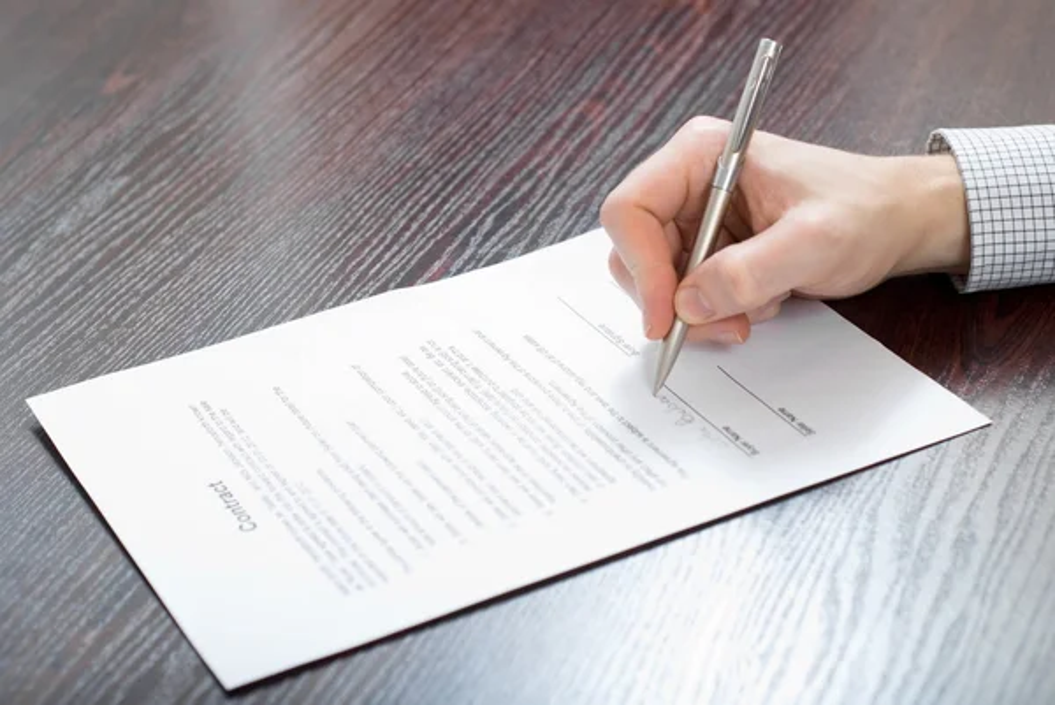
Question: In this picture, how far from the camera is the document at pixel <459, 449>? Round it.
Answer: Approx. 0.66 m

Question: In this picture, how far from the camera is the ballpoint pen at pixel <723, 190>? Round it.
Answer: Approx. 0.71 m

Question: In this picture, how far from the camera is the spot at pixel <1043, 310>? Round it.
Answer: Approx. 0.75 m

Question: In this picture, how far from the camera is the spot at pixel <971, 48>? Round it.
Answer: Approx. 0.92 m

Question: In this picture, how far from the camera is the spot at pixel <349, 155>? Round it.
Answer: Approx. 0.82 m

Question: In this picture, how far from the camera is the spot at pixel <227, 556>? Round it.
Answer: Approx. 0.62 m

